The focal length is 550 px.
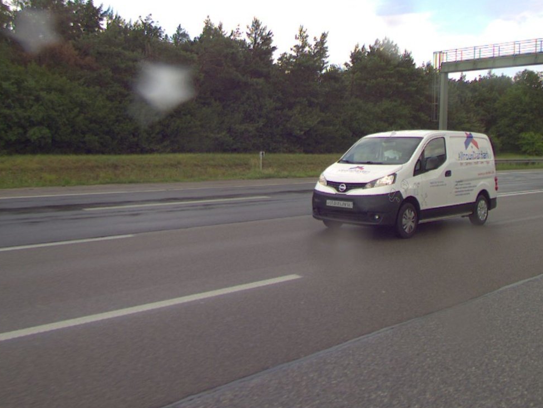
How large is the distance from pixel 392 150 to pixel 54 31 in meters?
27.7

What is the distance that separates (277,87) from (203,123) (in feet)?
30.3

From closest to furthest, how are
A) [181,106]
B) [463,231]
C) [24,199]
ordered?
[463,231] < [24,199] < [181,106]

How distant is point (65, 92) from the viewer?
28.4 meters

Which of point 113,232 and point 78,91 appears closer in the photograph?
point 113,232

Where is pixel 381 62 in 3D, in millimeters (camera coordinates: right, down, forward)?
(10241, -12734, 51542)

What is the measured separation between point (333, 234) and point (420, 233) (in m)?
1.49

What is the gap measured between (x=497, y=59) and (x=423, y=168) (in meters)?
36.8

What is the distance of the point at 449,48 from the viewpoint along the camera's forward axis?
44886 mm

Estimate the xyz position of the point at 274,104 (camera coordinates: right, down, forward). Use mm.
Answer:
(222, -7026, 40222)

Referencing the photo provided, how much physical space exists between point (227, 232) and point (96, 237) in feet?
7.12

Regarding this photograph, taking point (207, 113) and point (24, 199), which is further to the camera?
point (207, 113)

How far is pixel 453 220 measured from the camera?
38.2 ft

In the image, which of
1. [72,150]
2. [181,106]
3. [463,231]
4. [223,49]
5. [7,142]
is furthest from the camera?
[223,49]

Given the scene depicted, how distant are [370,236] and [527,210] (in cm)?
604

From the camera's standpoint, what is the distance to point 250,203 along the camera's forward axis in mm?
14287

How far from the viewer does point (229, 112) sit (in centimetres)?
3815

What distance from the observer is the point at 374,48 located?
54382mm

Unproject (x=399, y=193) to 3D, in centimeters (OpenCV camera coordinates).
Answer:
(210, -18, 933)

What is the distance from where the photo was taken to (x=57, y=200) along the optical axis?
564 inches

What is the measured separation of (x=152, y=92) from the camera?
111ft

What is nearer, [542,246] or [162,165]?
[542,246]

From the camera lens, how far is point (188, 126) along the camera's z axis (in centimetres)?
3403
